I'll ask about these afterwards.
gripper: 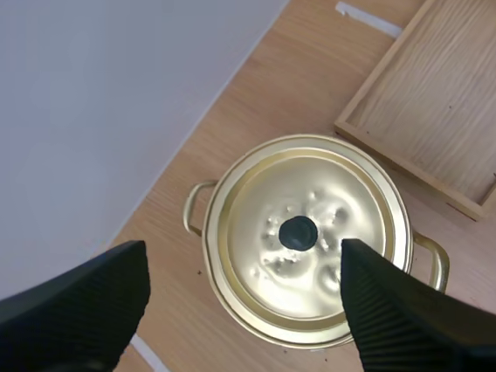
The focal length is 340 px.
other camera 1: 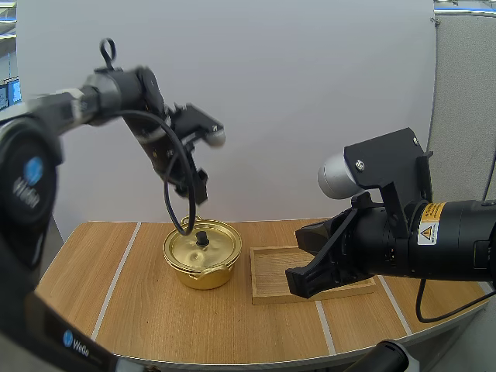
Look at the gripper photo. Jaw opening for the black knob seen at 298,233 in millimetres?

29

